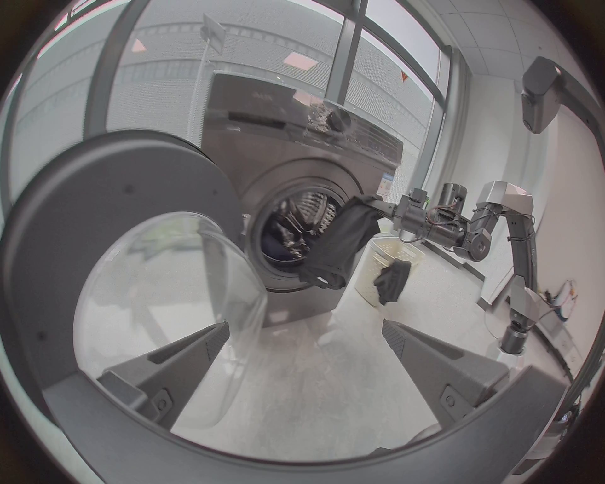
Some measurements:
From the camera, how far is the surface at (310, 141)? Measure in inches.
13.6 inches
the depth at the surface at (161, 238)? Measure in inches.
5.4 inches
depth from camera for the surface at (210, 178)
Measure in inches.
7.6 inches
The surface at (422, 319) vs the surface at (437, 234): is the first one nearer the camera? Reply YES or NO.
NO
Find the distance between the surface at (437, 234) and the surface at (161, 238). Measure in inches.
16.7 inches
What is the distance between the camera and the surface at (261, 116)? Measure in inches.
10.8 inches
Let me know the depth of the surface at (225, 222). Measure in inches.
10.5 inches
